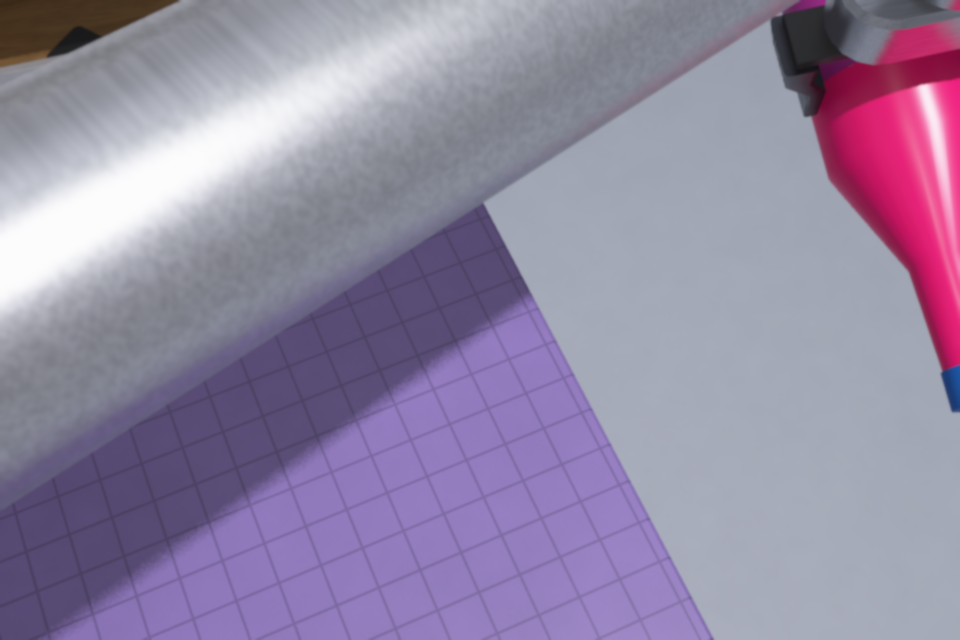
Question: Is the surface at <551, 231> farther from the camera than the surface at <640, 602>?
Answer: yes

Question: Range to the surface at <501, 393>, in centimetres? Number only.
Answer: 59.7

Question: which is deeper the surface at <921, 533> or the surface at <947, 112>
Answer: surface at <921, 533>

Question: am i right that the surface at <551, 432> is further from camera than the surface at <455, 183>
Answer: yes

